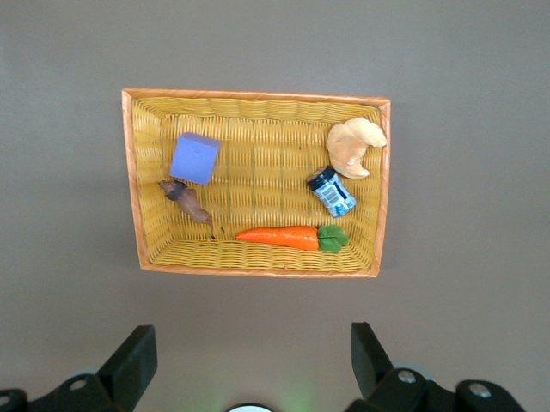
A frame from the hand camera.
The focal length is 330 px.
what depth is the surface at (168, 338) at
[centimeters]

63.0 cm

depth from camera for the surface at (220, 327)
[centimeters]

62.6 cm

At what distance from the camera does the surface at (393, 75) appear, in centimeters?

53.3 cm

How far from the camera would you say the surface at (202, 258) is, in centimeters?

55.4 cm

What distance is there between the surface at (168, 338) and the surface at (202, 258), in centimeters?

19.9 cm

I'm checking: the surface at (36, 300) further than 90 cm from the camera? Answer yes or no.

No

